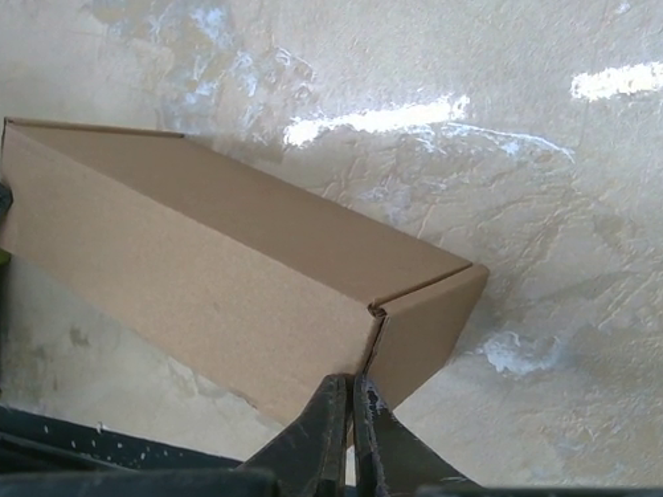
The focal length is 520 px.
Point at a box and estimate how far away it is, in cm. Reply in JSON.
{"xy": [270, 288], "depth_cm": 15.2}
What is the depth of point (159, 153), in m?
0.23
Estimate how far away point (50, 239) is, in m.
0.20
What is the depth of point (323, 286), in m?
0.14
